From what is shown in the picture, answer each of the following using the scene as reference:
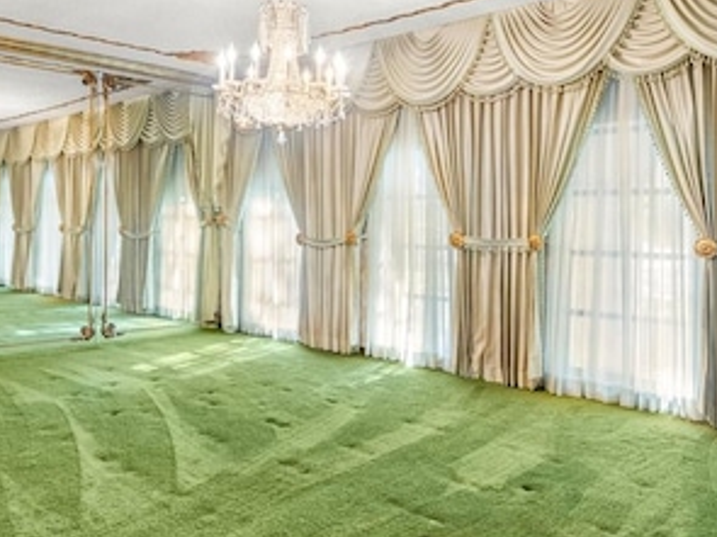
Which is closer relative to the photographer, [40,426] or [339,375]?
[40,426]

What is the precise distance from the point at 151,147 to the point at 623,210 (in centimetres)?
585

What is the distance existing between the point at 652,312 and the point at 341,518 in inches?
101

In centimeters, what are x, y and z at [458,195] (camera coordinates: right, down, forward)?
(76, -56, 543)

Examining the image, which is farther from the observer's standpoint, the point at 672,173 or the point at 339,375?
the point at 339,375

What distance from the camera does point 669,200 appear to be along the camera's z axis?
444 centimetres

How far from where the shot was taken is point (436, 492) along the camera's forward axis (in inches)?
128

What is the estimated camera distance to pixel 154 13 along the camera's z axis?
5.18 metres

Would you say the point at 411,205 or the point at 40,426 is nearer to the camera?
the point at 40,426

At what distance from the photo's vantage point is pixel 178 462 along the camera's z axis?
3611 millimetres

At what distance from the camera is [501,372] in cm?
518

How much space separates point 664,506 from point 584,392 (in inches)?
69.3

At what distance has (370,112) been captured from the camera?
19.5 ft

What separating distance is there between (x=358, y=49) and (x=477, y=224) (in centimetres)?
196

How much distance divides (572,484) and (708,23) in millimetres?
2697

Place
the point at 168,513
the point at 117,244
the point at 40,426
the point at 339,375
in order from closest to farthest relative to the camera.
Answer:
1. the point at 168,513
2. the point at 40,426
3. the point at 339,375
4. the point at 117,244

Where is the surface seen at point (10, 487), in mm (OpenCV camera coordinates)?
(-1542, 964, 3300)

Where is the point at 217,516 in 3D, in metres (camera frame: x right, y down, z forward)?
(-0.57, 1.00, 3.00)

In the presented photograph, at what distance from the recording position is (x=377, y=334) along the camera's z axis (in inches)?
241

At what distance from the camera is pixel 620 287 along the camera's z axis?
4.66 metres

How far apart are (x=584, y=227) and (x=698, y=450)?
164 cm

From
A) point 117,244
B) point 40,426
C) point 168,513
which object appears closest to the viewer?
point 168,513

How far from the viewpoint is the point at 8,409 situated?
180 inches
